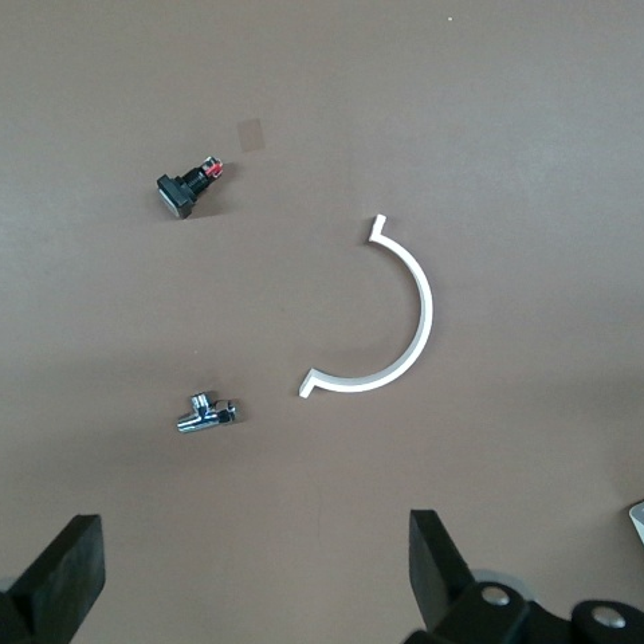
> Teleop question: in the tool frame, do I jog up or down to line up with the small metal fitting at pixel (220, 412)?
down
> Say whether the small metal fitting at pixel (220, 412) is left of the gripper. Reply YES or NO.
YES
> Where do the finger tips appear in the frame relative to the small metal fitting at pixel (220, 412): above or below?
below
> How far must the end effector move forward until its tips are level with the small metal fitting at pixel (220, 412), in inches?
14.4
